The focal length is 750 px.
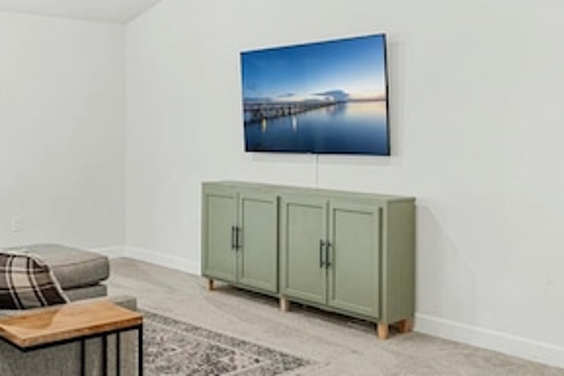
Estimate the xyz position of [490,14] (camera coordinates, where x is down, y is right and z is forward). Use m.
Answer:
(-1.02, 1.22, 4.48)

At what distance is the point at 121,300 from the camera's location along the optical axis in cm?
330

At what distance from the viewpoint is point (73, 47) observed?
685 cm

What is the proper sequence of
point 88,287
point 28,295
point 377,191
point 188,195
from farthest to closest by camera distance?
point 188,195, point 377,191, point 88,287, point 28,295

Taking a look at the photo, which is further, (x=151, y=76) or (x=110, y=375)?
(x=151, y=76)

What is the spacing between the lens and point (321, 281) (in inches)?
199

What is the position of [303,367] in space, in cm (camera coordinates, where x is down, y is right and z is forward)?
(96, 11, 419)

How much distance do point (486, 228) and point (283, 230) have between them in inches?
54.3

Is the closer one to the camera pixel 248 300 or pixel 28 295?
pixel 28 295

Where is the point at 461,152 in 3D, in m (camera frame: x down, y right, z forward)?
(-0.22, 1.08, 4.69)

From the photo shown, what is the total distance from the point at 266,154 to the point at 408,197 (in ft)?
4.71

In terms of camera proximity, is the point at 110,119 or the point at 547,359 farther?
the point at 110,119

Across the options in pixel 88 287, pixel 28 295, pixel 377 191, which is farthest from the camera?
pixel 377 191

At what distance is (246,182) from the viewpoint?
19.8ft

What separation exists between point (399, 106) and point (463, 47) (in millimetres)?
588

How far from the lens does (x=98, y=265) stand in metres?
4.11

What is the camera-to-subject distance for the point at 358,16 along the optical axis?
5.19 m

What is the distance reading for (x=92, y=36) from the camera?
275 inches

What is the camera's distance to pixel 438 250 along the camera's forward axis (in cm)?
484

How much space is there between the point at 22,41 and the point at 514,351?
4.69m

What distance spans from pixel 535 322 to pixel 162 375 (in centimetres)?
208

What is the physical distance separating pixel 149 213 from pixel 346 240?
279 cm

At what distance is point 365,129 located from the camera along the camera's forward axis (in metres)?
5.12
